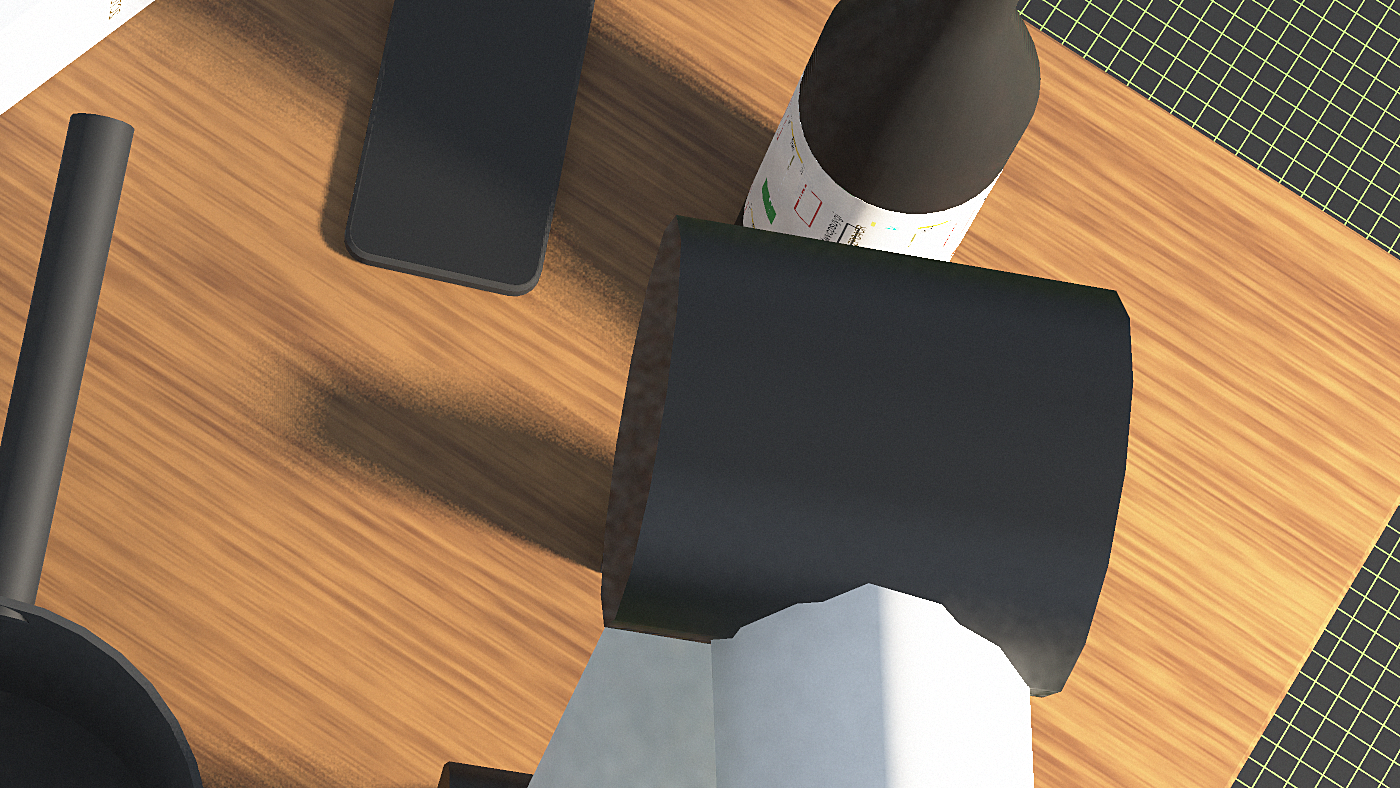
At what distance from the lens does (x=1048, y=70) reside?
5.717ft

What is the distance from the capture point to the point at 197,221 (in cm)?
166.5

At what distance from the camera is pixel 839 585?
102.3 centimetres

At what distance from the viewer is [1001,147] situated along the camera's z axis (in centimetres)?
151.8

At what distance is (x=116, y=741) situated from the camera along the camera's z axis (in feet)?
5.169

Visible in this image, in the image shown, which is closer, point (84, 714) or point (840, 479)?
point (840, 479)

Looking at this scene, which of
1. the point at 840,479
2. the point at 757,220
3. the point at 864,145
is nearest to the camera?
the point at 840,479

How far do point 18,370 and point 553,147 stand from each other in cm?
25.2

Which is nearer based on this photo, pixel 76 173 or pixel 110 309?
pixel 76 173

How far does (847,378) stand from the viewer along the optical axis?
3.334 feet

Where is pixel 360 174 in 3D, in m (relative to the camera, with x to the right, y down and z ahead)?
(-0.124, -0.080, 1.674)

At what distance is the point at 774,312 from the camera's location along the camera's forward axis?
3.347 ft

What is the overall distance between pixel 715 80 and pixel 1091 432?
2.339 feet

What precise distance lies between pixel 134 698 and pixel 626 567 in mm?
523

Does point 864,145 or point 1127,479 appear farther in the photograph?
point 1127,479

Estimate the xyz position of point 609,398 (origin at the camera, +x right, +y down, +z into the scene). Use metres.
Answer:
(-0.033, 0.002, 1.668)

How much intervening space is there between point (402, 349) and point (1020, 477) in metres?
0.670

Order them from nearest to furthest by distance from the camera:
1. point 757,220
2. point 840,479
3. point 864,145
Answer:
1. point 840,479
2. point 864,145
3. point 757,220

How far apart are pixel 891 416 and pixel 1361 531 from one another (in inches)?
28.15

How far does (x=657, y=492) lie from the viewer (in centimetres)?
101.0

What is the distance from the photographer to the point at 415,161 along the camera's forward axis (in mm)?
1678

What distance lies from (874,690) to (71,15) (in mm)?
699

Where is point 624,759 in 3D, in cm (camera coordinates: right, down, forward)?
(-2.0, 9.7, 121.4)
